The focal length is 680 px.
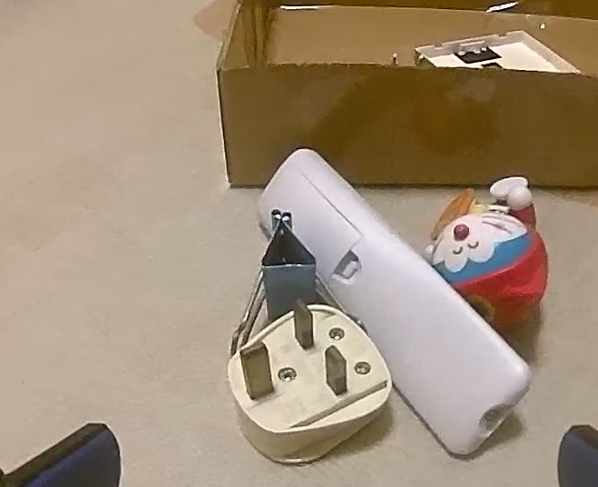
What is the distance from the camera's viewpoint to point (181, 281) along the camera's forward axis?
28.0 cm

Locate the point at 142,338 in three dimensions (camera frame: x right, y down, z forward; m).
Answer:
(-0.062, 0.037, 0.259)

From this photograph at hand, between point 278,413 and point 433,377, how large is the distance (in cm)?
5.4

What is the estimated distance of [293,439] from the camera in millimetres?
208

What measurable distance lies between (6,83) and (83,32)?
79 mm

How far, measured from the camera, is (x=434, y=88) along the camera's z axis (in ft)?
0.915

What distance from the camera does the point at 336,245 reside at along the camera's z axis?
25.7cm

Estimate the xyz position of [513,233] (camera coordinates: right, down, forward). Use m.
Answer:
(0.076, -0.004, 0.232)

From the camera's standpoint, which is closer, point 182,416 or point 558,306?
point 182,416

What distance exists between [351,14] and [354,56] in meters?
0.065

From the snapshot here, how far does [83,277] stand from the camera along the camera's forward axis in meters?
0.283

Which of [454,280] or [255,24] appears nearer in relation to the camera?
[454,280]

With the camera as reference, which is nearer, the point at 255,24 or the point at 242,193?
the point at 242,193

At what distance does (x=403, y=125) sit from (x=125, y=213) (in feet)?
0.443

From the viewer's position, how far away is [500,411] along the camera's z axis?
206 mm

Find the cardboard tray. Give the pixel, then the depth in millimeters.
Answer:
(524, 136), 294 millimeters

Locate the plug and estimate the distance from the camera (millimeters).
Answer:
[308,382], 218 millimeters

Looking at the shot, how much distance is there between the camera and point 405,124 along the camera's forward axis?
0.294m

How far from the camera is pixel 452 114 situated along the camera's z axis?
288mm
